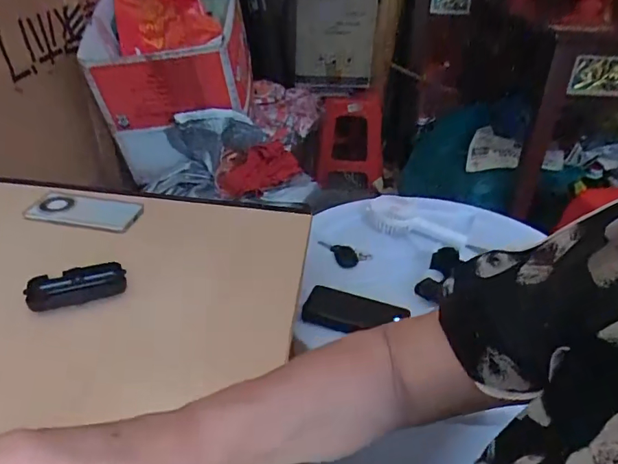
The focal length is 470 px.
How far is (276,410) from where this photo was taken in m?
0.267

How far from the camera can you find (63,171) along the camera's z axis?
1450 mm

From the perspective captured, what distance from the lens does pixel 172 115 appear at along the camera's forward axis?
1289mm

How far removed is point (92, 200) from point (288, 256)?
1.103ft

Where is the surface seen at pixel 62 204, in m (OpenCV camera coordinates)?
(-0.400, -0.044, 0.766)

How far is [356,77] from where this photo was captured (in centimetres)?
257.1

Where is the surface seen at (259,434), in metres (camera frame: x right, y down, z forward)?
(-0.027, 0.109, 0.255)

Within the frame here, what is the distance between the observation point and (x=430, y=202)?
1.077 metres

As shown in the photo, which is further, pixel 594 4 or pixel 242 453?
pixel 594 4

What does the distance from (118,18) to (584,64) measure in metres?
1.535

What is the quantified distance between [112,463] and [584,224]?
290 millimetres

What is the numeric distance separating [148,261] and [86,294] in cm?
16.5

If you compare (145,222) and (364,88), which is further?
(364,88)

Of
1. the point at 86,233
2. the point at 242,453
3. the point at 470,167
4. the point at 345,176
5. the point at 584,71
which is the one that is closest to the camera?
the point at 242,453

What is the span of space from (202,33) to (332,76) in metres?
1.173

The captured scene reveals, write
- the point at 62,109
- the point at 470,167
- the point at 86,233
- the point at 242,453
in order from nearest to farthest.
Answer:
the point at 242,453 → the point at 86,233 → the point at 62,109 → the point at 470,167

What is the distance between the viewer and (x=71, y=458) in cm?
17.9

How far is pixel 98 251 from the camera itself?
741 millimetres

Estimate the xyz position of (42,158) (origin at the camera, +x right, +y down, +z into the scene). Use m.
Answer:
(-0.793, -0.220, 1.406)

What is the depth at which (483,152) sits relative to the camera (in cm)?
205.6

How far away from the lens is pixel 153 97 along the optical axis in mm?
1271

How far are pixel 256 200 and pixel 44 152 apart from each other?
651mm

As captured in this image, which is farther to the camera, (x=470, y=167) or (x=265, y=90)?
(x=470, y=167)
